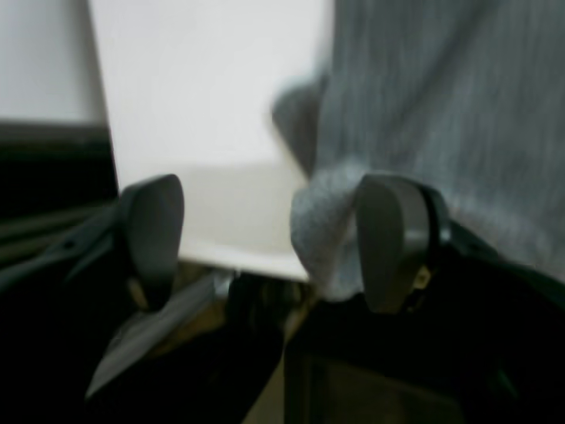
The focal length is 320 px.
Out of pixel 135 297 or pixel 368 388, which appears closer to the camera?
pixel 135 297

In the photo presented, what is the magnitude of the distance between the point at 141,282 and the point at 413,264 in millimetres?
68

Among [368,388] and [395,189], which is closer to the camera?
[395,189]

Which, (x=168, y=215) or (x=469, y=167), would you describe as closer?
(x=168, y=215)

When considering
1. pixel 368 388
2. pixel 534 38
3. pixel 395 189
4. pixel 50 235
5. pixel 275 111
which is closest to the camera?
pixel 395 189

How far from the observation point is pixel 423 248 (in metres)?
0.076

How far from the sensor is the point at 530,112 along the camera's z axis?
0.158m

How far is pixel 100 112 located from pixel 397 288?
0.507 m

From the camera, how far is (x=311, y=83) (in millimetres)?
206

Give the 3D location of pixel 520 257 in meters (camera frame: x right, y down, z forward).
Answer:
(0.114, 0.022, 0.153)

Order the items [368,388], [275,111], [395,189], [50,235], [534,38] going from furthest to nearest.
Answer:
[50,235] → [368,388] → [275,111] → [534,38] → [395,189]

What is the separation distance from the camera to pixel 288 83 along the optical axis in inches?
8.44

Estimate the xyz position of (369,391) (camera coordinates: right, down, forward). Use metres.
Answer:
(0.154, 0.319, 0.564)

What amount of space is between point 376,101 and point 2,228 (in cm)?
92.9

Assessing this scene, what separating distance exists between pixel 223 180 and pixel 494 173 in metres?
0.176

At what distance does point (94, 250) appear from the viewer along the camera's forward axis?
7.3cm

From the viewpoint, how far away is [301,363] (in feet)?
1.990

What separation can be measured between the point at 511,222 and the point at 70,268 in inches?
6.96

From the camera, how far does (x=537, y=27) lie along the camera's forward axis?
15.0cm

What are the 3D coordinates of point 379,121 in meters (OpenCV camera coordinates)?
(0.054, -0.050, 0.180)

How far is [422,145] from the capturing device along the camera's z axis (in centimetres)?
16.5

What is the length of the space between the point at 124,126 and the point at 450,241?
0.271m

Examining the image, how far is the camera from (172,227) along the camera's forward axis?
10.3 cm
